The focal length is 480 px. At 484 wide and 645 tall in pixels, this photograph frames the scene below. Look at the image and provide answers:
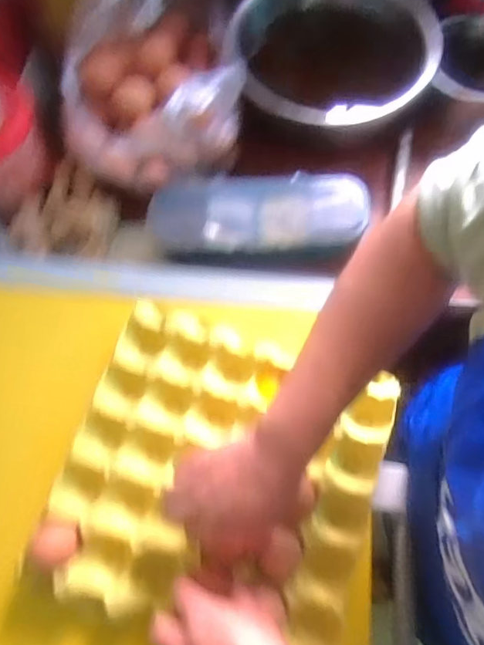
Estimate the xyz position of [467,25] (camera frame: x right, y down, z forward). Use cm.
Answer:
(32.5, -42.5, 67.4)

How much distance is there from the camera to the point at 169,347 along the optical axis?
51.5cm

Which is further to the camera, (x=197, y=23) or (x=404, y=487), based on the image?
(x=197, y=23)

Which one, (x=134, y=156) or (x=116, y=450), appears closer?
(x=116, y=450)

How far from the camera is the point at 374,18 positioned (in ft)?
2.314

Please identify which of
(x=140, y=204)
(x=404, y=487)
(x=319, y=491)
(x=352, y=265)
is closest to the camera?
(x=352, y=265)

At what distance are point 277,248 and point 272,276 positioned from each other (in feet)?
0.121

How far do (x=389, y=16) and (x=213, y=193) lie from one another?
0.397 meters

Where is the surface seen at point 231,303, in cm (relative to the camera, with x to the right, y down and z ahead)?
(-1.1, -2.1, 57.0)

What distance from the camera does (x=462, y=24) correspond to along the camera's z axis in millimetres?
674

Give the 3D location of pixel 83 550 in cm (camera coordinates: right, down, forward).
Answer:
(-14.2, 20.9, 45.2)

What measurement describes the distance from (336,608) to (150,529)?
18.2cm

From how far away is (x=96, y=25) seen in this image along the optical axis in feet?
2.003

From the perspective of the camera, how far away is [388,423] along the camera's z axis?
1.570 ft

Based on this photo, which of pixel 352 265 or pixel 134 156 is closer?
pixel 352 265

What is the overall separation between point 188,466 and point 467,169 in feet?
1.031

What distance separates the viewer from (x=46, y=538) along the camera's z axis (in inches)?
17.80

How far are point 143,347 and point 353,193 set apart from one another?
31.4 cm

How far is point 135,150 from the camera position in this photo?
57.4cm

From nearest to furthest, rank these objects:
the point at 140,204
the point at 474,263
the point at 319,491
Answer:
the point at 474,263, the point at 319,491, the point at 140,204

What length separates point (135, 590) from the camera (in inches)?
17.20

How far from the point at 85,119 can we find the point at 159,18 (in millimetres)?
165

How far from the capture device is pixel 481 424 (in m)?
0.256
